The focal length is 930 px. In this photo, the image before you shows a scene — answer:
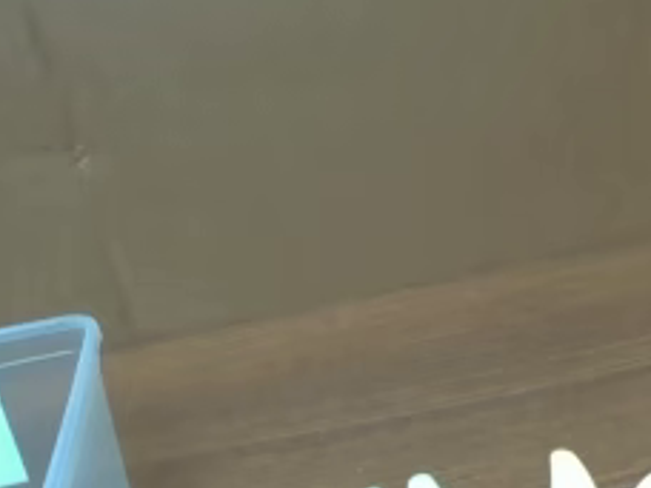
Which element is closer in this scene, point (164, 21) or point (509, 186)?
point (164, 21)

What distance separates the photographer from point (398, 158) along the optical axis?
1.995ft

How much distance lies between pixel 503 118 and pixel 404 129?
2.59 inches

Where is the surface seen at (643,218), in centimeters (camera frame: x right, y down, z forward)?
(22.4, -1.8, 63.4)

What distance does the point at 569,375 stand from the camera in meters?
0.487

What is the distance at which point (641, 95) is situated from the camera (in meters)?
0.601

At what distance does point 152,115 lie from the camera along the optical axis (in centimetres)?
58.9

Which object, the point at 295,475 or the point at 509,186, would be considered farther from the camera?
the point at 509,186

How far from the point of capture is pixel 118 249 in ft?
2.039

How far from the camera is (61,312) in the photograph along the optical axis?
2.076ft

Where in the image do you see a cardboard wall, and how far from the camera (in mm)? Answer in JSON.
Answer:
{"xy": [495, 38], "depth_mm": 582}

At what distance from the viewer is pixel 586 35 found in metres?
0.585

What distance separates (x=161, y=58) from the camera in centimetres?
57.7

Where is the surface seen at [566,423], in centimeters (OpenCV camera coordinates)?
(12.0, 8.9, 44.8)

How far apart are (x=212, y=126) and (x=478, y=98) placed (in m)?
0.170

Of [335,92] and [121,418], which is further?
[335,92]

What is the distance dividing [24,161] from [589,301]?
362 mm

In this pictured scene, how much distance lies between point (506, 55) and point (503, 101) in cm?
2.9
